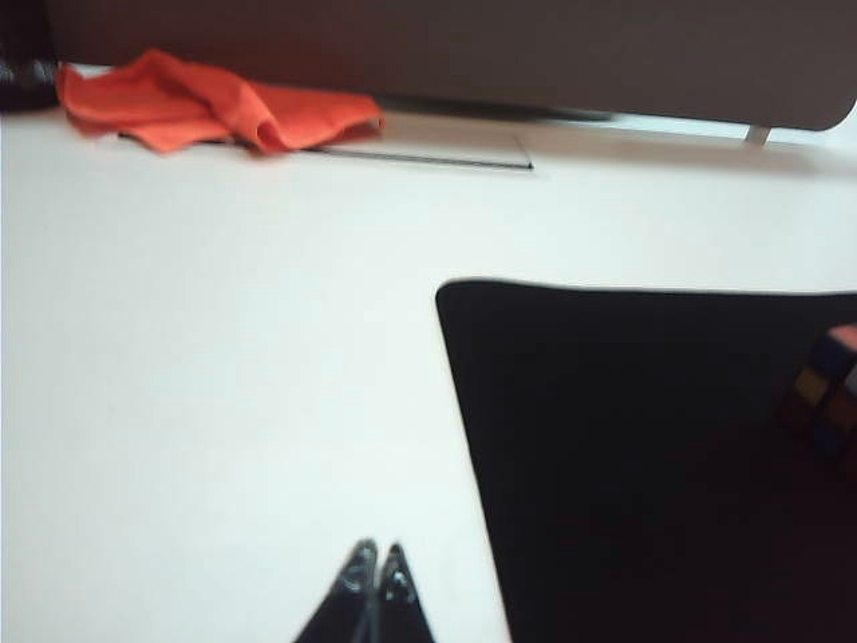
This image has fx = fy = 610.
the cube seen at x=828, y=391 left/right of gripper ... right
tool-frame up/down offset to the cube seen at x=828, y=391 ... down by 9.5 cm
